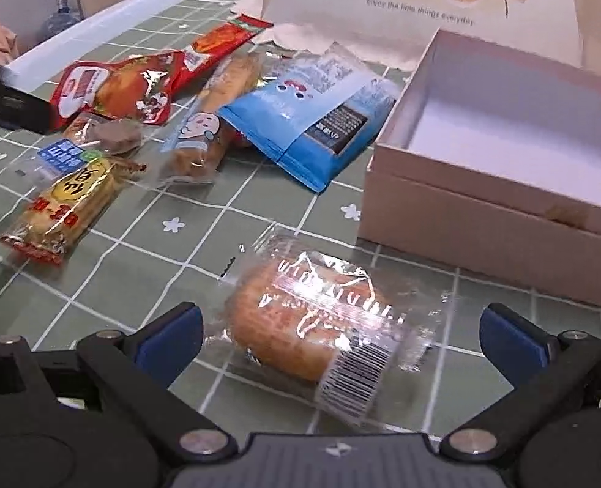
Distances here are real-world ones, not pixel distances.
Tell me how far it is between point column 472, row 392 and point column 501, row 134. Spell it out.
=> Twenty-four centimetres
Using depth, how far is point column 423, row 207 from point column 398, row 49? Spell it out.
=> Twenty-eight centimetres
If you measured from the camera, would point column 373, row 103 or point column 409, row 464 be closer?
=> Point column 409, row 464
Which is nearest the camera out of point column 501, row 134 and point column 472, row 392?
=> Point column 472, row 392
distance camera point column 110, row 244
Spell it out.
=> Twenty-six centimetres
distance from camera to point column 398, row 49? Spell it out.
=> Forty-four centimetres
what depth is point column 423, row 207 at
Spell it out.
=> Twenty-four centimetres
